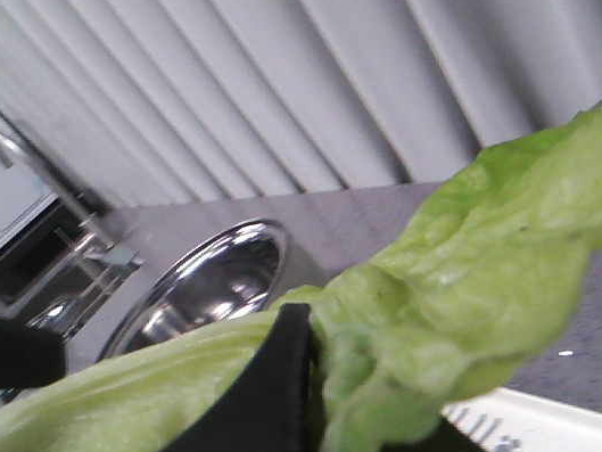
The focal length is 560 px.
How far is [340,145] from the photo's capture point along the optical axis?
79.8 centimetres

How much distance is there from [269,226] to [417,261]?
0.487 metres

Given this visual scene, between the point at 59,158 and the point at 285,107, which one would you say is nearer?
the point at 285,107

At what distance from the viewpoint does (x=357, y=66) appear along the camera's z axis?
0.651 m

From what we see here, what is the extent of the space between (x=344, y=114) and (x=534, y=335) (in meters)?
0.694

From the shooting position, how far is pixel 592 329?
427 millimetres

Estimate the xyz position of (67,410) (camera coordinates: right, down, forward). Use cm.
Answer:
(-5.9, 4.7, 14.9)

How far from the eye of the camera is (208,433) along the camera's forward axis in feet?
0.235

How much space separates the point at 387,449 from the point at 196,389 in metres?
0.081

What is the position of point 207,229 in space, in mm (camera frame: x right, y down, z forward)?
(-184, 7, 1117)

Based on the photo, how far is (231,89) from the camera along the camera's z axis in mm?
859

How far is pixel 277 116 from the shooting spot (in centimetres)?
84.8

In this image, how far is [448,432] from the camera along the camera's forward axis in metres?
0.073

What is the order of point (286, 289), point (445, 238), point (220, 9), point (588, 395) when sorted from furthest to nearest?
point (220, 9)
point (286, 289)
point (588, 395)
point (445, 238)

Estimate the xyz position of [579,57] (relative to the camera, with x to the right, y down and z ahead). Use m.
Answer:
(0.240, -0.146, 0.476)

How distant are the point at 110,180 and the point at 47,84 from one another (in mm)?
303

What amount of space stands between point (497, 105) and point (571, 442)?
33.9 cm

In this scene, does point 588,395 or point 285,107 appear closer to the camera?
point 588,395

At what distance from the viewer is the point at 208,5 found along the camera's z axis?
765mm

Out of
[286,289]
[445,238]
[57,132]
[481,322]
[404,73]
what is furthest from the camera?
[57,132]

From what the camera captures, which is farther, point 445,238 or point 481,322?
point 445,238

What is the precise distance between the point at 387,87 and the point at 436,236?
1.876ft

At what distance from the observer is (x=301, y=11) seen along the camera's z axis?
0.688m
